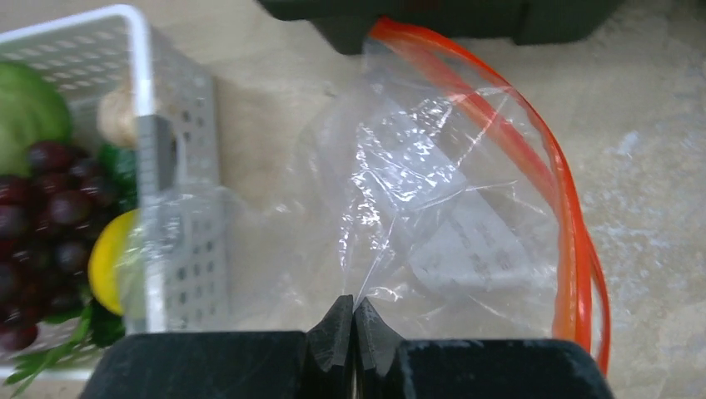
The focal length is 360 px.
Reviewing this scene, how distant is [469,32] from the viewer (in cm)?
22.1

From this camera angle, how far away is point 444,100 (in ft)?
0.725

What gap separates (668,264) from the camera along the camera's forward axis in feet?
0.673

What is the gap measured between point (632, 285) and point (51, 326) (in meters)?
0.369

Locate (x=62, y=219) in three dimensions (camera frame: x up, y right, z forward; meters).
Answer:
(-0.009, -0.175, 0.210)

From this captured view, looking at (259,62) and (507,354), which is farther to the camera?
(259,62)

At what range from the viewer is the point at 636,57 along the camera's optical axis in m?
0.210

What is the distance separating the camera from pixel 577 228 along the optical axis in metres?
0.192

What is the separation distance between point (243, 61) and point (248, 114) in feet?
0.135

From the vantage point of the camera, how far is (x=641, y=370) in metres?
0.208

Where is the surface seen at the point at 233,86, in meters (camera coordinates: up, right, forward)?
(0.092, -0.097, 0.279)

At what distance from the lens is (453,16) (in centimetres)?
19.3

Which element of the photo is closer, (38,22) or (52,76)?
(52,76)

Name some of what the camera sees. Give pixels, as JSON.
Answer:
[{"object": "clear zip-top bag", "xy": [449, 207]}]

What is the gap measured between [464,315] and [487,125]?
117 mm

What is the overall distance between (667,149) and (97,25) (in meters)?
0.339

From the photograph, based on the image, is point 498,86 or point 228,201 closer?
point 498,86

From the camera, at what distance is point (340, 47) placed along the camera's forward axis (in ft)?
0.778
